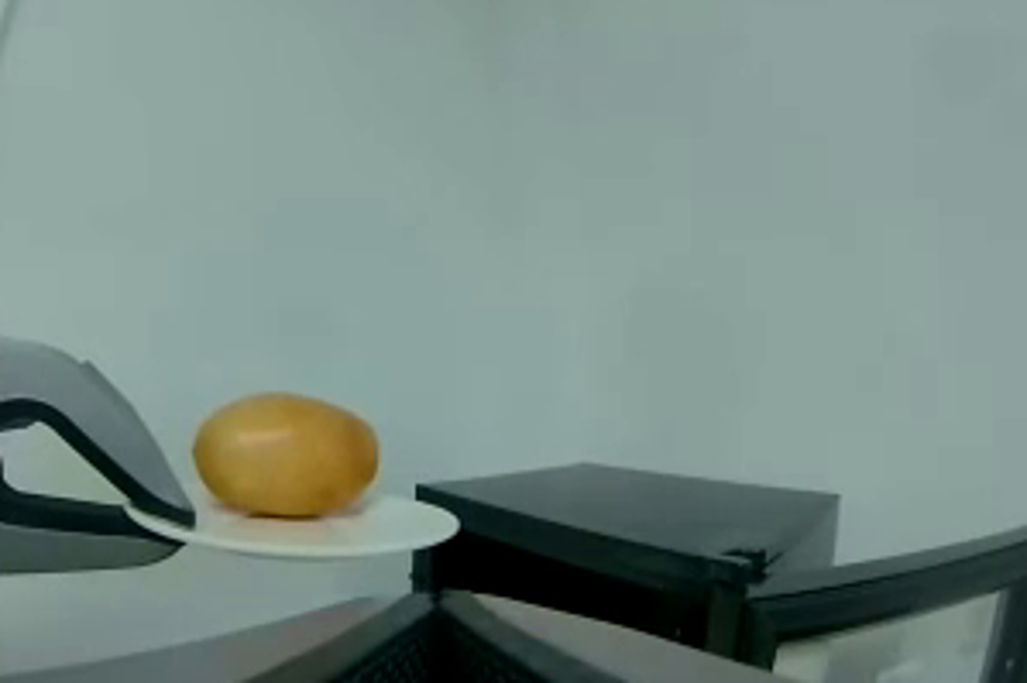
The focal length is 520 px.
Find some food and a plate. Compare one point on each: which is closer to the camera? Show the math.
Food: pixel (273, 451), depth: about 22.5 cm
Plate: pixel (379, 537), depth: about 20.2 cm
Depths: 20.2 < 22.5
Answer: plate
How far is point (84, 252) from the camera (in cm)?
59.8
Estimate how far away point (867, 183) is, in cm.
58.0
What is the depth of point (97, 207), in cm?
60.9
